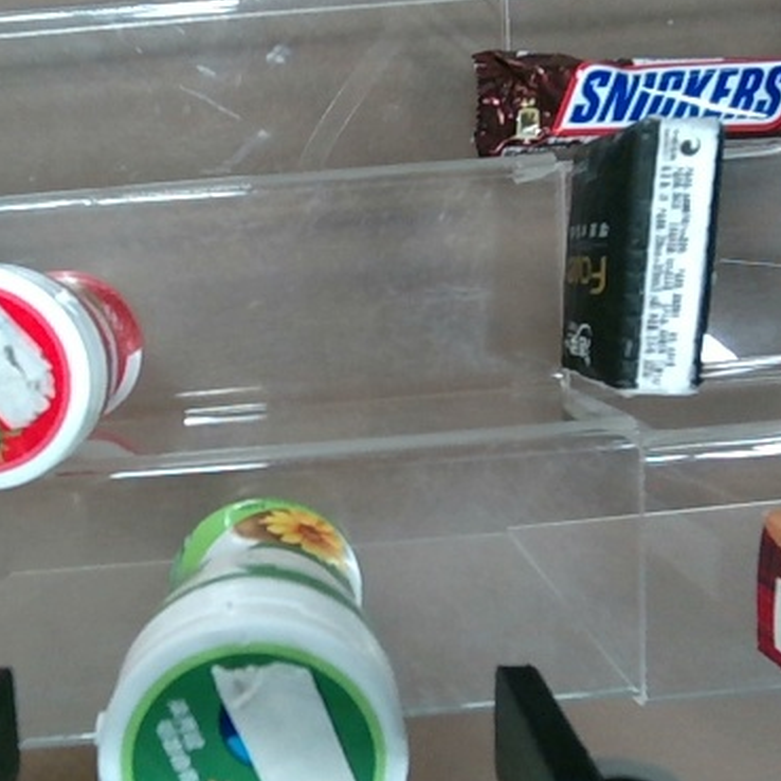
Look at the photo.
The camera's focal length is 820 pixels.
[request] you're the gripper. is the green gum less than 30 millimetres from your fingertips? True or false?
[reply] True.
